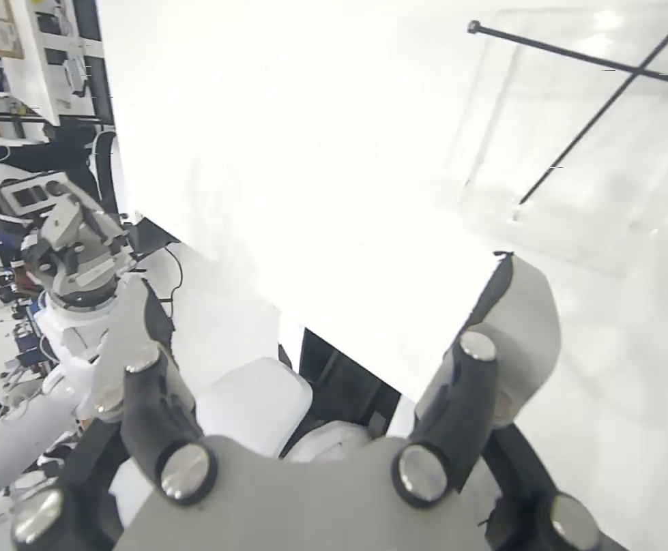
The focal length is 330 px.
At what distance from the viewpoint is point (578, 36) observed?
158 millimetres

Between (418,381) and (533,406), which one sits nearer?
(533,406)

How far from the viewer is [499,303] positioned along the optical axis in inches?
3.63

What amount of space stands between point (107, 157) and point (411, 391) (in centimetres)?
216.7

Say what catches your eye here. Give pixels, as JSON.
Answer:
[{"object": "clear shallow tray", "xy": [601, 164]}]

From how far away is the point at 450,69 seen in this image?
19.5cm

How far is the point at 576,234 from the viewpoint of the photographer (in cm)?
18.3

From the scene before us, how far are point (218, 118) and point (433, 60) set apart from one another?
0.262 metres

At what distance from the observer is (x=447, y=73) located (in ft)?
0.648

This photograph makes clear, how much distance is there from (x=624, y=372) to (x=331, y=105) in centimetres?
27.1

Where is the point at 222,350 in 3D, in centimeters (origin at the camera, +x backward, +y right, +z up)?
(-225.6, -82.0, -55.5)

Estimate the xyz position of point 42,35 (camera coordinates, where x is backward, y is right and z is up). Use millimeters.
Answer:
(-1040, -1104, 915)

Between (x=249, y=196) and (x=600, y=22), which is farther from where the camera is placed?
(x=249, y=196)

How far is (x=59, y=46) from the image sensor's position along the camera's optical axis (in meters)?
1.091

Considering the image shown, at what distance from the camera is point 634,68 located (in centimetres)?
14.3

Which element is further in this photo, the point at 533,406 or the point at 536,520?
the point at 533,406

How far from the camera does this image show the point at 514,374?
8.5cm

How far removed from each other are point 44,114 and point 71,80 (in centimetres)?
172.6
